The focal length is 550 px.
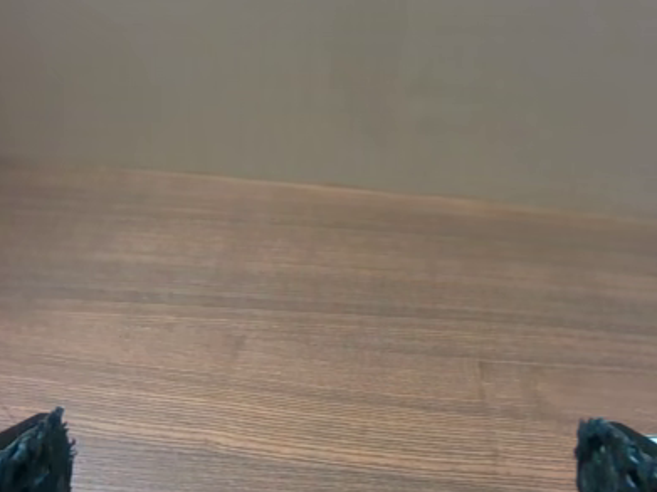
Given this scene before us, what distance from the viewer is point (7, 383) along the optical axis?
0.336 m

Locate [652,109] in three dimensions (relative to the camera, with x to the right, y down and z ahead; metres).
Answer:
(0.339, -0.142, 0.562)

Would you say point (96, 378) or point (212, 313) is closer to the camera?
point (96, 378)

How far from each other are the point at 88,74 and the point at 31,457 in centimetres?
60.2

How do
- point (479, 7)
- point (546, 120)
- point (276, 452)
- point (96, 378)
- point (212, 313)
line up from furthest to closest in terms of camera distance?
point (546, 120) > point (479, 7) > point (212, 313) > point (96, 378) > point (276, 452)

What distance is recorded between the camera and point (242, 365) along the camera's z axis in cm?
36.4

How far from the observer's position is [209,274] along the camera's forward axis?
0.461m

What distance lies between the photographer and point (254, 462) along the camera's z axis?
297 millimetres

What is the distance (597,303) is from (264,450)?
1.019 ft

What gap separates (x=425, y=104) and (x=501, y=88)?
79mm

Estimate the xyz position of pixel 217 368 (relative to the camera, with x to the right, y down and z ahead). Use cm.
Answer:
(-7.3, 8.1, 35.9)

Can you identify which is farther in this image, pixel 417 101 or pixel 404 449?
pixel 417 101

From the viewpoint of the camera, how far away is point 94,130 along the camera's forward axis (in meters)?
0.632

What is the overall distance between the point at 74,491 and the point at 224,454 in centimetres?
7.6

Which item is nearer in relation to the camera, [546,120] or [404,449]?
[404,449]

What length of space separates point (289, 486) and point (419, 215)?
1.176 feet

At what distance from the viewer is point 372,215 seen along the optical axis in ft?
1.894

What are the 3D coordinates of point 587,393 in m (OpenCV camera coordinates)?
(0.173, 0.099, 0.358)

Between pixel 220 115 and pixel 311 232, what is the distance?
7.20 inches

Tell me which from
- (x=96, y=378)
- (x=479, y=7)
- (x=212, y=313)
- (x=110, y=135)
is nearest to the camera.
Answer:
(x=96, y=378)

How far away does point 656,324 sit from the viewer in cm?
43.3

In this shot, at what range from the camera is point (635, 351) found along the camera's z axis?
40.1cm

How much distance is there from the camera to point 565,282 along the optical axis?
1.572 ft
